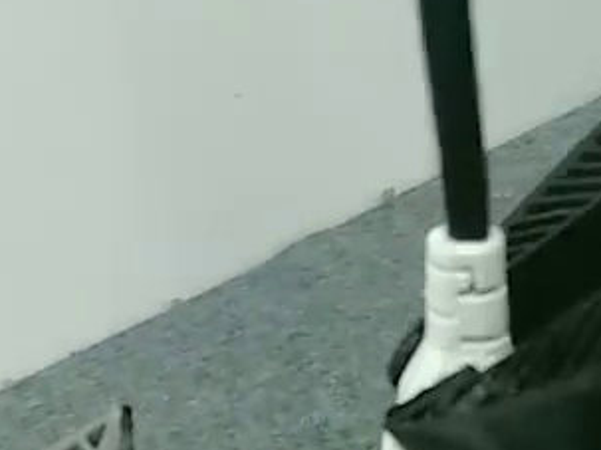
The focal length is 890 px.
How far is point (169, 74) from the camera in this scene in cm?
56.4

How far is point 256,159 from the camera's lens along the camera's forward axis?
61.7 cm

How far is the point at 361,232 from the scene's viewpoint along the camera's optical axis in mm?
650

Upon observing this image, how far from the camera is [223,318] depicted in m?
0.579

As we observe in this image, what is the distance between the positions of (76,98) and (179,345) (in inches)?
6.52

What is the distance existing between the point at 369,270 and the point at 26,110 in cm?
24.4

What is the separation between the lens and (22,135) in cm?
52.0

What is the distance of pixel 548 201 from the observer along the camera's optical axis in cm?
13.6

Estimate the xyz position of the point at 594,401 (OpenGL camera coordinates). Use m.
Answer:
(0.030, -0.018, -0.093)

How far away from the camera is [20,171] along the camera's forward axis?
52.4 cm

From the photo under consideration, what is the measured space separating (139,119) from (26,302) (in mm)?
135

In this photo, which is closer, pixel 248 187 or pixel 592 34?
pixel 248 187

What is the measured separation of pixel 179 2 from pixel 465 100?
0.474 metres

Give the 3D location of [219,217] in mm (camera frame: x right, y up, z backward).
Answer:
(-56, 6, -612)

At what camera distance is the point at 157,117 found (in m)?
0.567

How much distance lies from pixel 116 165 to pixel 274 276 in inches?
5.34

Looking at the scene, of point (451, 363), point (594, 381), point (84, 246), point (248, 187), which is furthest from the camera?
point (248, 187)

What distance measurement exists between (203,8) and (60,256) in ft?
0.589

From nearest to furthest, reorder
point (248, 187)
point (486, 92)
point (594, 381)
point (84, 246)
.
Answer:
point (594, 381), point (84, 246), point (248, 187), point (486, 92)

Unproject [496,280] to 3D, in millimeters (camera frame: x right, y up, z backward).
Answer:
(24, -7, -112)

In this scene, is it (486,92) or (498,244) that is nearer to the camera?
(498,244)

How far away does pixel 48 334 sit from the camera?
0.560 m

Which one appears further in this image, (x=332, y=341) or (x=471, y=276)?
(x=332, y=341)
